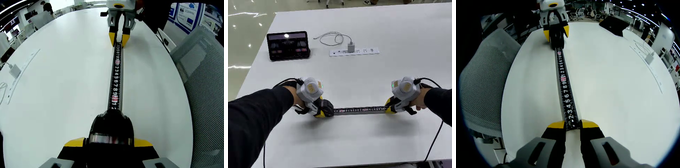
the blade at pixel (116,78) distance from the case at pixel (110,145) (centimetres) = 14.6
the point at (41,137) distance from the point at (60,158) (centimetres) = 13.6
the point at (173,30) distance from the point at (90,60) (centimetres) = 59.6
the point at (137,55) distance from the point at (95,102) (centimetres) = 18.8
